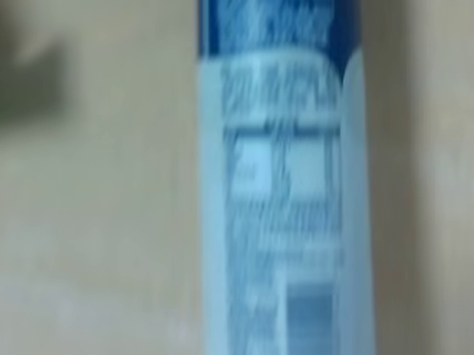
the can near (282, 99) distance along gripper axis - 0.113 metres
